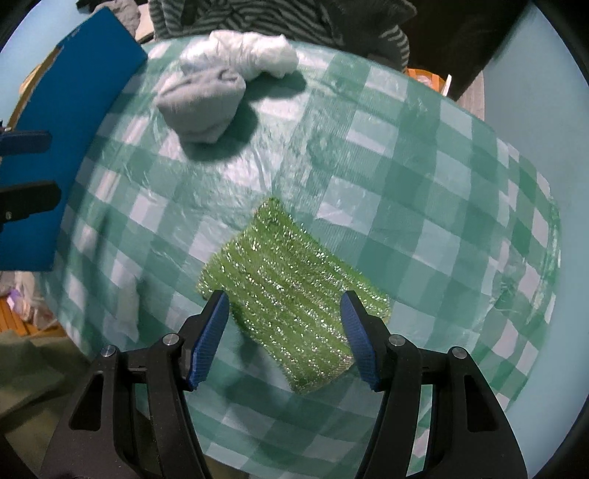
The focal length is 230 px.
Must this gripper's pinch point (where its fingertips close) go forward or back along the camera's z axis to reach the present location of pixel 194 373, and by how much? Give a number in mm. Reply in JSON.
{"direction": "back", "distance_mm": 66}

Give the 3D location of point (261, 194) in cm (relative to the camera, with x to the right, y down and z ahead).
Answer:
(-1.6, -2.9, 14.7)

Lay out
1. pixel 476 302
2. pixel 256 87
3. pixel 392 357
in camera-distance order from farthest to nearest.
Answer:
pixel 256 87
pixel 476 302
pixel 392 357

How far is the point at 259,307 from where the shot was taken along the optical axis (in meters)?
0.126

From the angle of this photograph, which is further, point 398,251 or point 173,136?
point 173,136

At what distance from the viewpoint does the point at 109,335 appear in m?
0.151

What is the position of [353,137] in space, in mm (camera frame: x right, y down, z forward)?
(48, -71, 144)

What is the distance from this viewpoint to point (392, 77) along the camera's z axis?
145mm

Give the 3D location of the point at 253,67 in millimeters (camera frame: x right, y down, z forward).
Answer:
(-23, -126, 132)

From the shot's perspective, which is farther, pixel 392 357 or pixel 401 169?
pixel 401 169

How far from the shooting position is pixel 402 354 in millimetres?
65

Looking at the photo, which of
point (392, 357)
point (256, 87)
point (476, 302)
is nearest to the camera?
point (392, 357)

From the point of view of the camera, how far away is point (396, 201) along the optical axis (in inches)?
5.37

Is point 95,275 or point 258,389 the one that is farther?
point 95,275

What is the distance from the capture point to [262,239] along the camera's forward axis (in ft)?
0.432

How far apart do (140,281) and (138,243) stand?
30 mm

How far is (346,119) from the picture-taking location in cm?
14.6

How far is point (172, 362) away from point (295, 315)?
0.243 feet

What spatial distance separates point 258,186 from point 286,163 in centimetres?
2.4

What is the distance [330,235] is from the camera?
13.9 centimetres

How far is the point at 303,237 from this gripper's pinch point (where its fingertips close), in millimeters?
38

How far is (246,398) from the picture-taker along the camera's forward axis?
133 mm

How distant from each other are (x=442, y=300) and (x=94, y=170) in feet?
1.099

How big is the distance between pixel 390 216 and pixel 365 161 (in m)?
0.041

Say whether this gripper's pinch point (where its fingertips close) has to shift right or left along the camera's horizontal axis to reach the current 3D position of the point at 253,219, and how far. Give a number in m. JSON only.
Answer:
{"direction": "left", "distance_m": 0.020}

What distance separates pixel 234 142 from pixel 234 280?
0.097m

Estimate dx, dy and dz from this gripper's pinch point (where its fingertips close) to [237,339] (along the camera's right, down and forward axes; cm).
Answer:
(-3.2, 3.1, 1.0)
